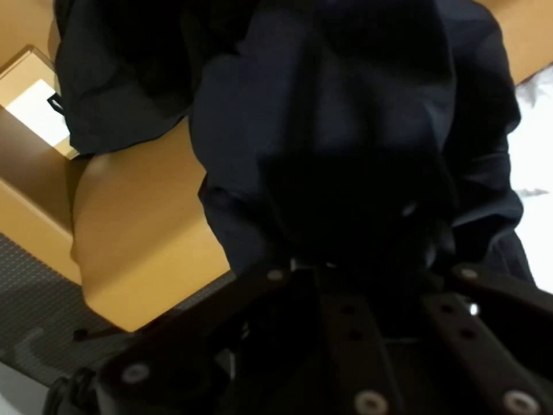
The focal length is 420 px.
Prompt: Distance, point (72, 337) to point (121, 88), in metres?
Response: About 1.525 metres.

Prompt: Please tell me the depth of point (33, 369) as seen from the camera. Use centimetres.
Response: About 200.1 centimetres.

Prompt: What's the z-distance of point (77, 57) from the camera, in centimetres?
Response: About 79.7 centimetres.

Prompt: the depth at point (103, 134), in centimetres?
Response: About 85.9 centimetres.

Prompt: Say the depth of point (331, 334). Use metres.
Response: About 0.090 metres.

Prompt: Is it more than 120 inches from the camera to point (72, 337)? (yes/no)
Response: No.

